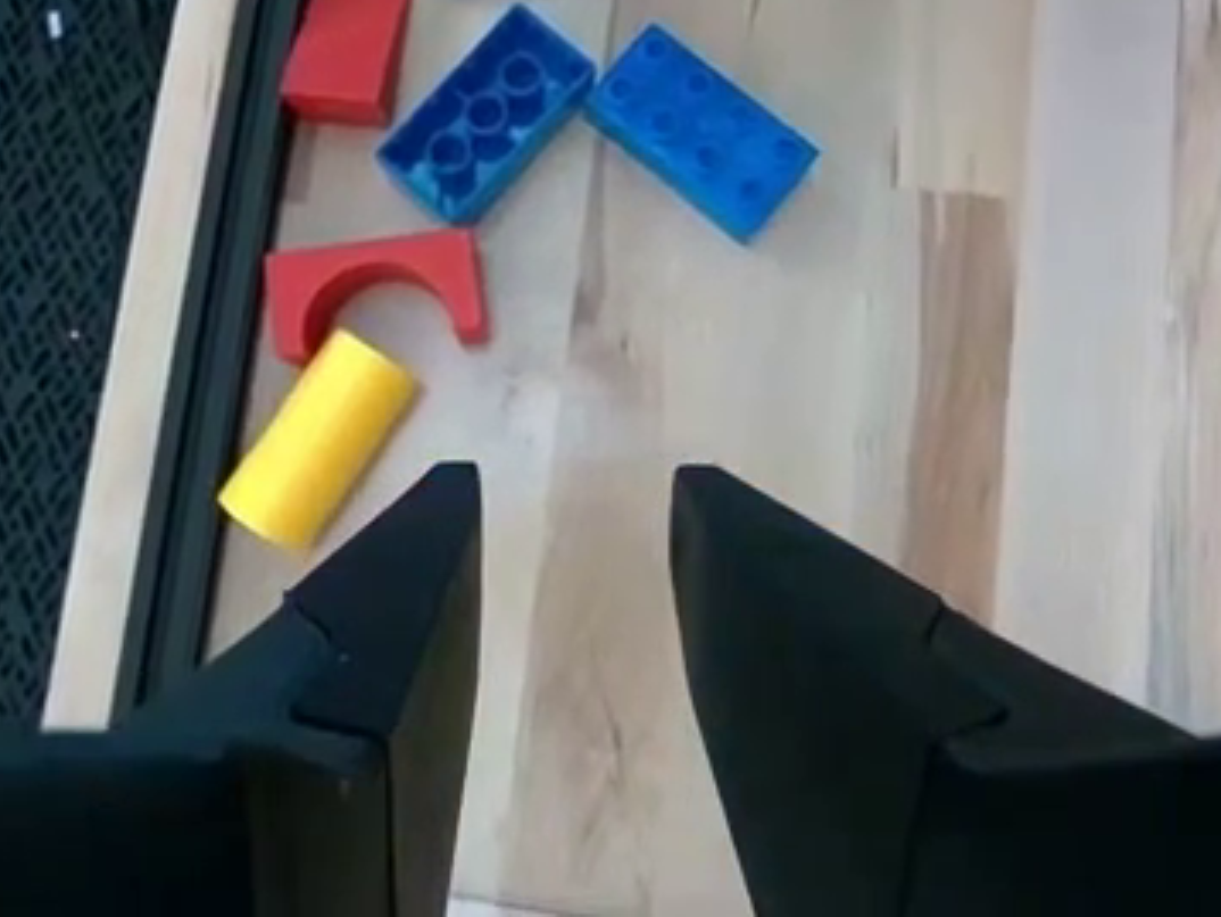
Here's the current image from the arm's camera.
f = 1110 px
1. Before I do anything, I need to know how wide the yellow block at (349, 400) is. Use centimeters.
About 2.9 cm.
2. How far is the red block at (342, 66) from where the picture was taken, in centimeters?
About 33.2 cm.
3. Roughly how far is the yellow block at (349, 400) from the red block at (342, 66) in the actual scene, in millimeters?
About 101 mm.
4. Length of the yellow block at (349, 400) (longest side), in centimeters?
About 6.0 cm.
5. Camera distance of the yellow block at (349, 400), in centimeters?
About 31.0 cm.
